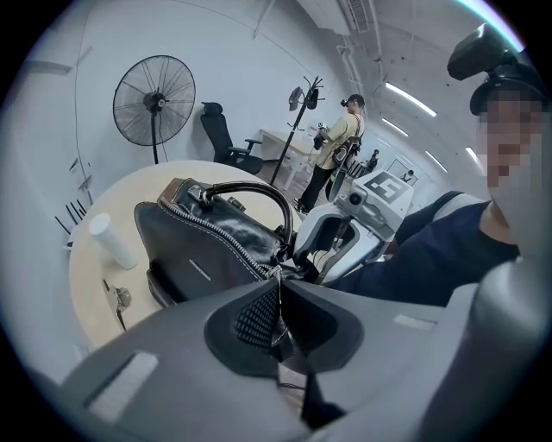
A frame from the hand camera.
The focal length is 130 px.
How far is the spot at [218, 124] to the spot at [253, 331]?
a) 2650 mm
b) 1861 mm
b)
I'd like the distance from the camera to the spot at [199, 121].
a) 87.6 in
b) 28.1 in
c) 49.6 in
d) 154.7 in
c)
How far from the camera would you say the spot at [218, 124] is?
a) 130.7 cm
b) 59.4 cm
a)
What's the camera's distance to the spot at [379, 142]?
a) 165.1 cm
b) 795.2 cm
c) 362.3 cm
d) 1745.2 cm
c)
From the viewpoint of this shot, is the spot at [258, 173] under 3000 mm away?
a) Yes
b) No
a)
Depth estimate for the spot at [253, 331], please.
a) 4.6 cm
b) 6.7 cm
b)
